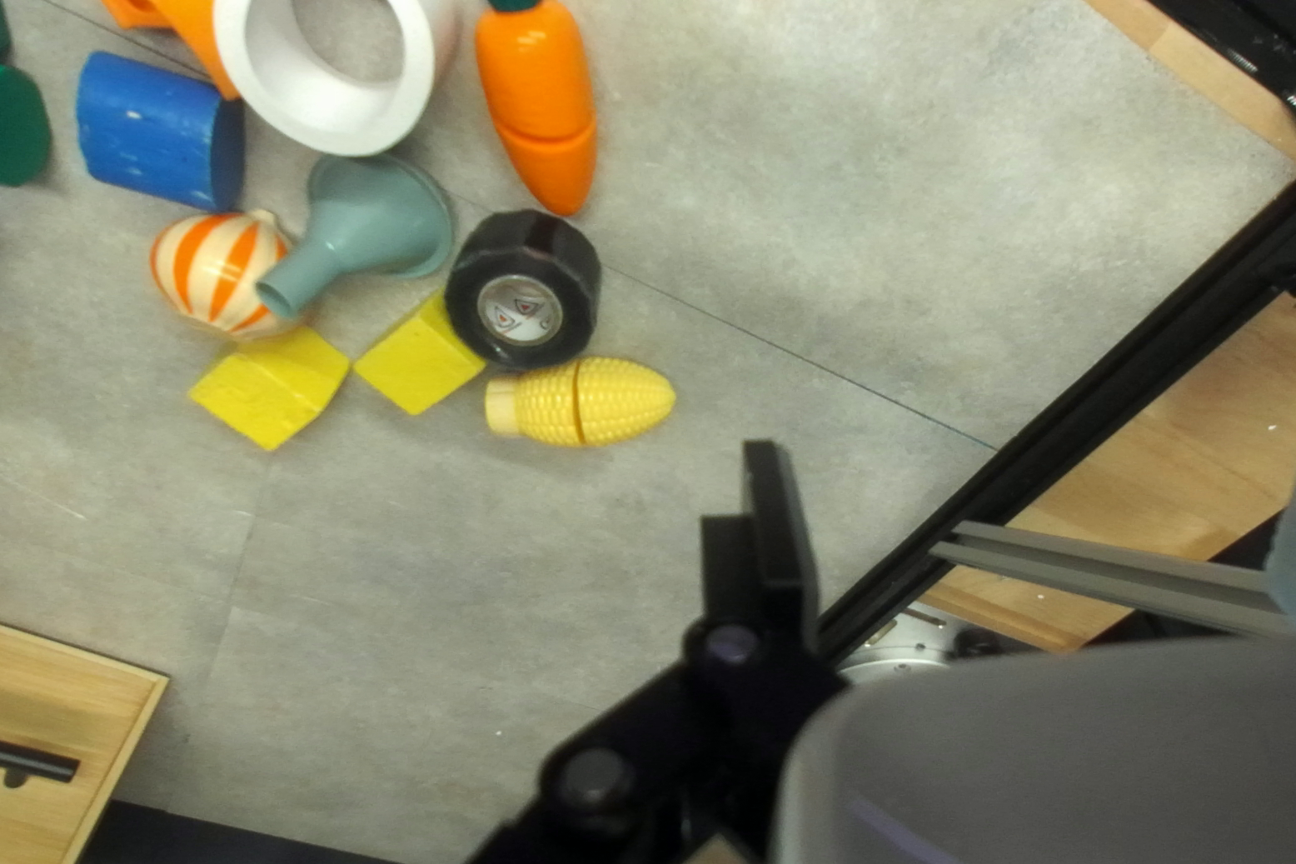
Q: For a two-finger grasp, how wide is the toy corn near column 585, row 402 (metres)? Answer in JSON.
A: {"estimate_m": 0.036}
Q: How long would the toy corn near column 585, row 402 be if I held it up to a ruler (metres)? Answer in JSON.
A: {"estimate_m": 0.079}
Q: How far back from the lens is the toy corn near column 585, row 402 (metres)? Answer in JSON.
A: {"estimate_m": 0.362}
